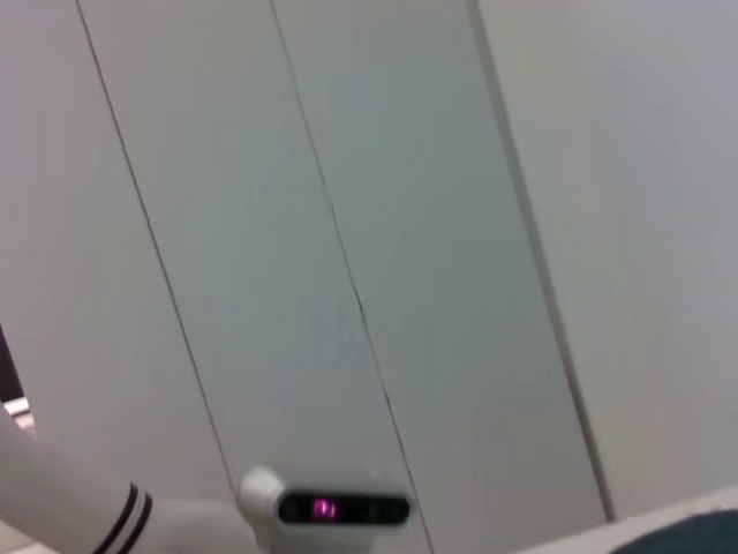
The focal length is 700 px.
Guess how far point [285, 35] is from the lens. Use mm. 1227
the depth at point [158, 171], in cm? 124.4
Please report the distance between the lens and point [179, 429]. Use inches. 50.1
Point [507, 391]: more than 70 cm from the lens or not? yes
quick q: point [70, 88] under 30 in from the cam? no
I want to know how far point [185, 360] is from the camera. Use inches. 49.5
